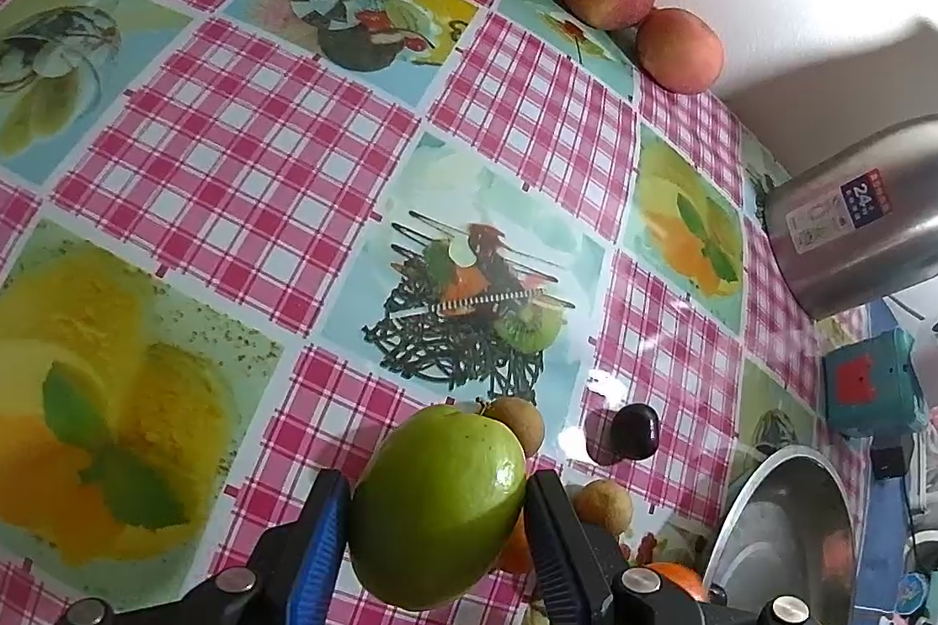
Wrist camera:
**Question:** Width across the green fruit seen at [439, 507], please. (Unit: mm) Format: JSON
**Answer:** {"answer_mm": 36}

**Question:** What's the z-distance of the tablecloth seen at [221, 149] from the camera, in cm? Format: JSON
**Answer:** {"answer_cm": 19.3}

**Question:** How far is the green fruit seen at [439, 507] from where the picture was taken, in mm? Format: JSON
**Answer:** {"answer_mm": 104}

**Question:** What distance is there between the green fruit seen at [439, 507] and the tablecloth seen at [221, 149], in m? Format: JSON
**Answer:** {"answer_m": 0.171}

